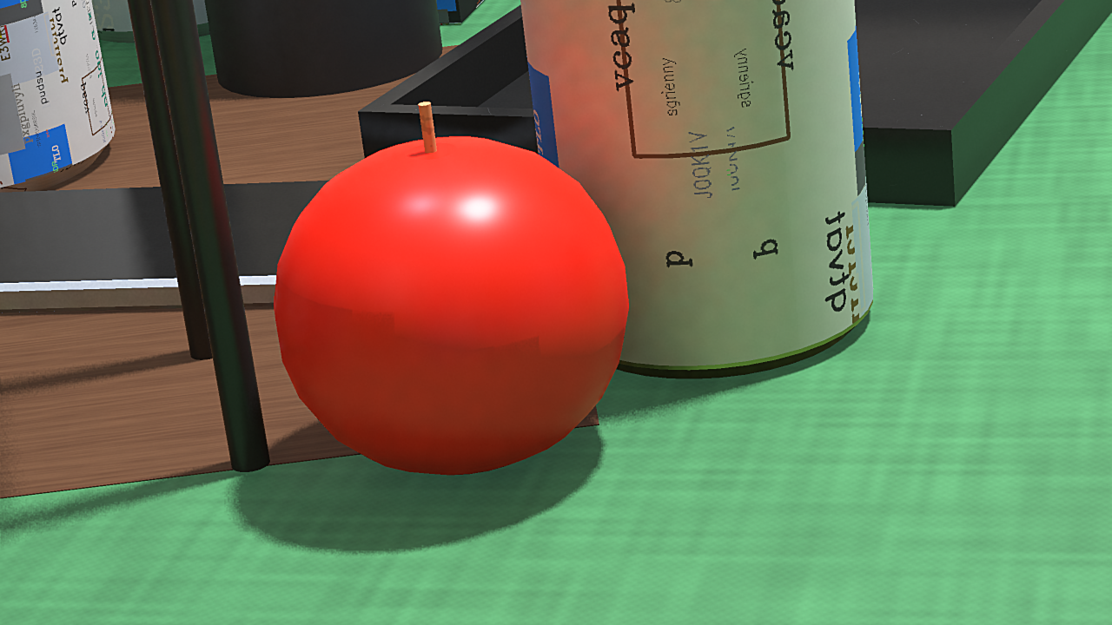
the spot at (415,358)/the spot at (882,174) farther from lens	The spot at (882,174).
the spot at (706,112)/the spot at (90,287) farther from lens	The spot at (90,287).
distance the spot at (415,358) to the spot at (706,112)	9 cm.
